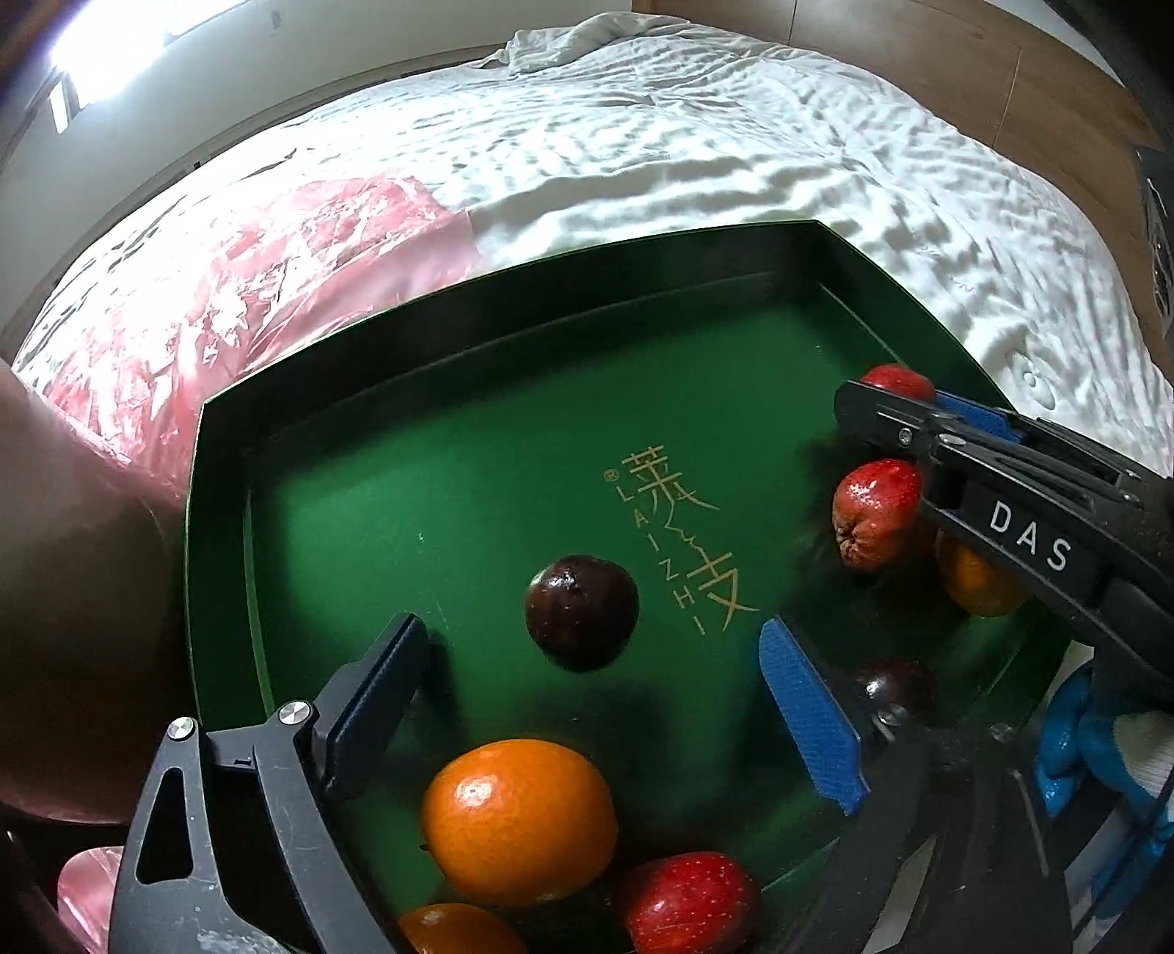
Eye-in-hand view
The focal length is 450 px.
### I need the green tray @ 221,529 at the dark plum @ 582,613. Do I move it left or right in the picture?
Right.

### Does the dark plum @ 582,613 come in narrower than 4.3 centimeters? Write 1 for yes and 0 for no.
1

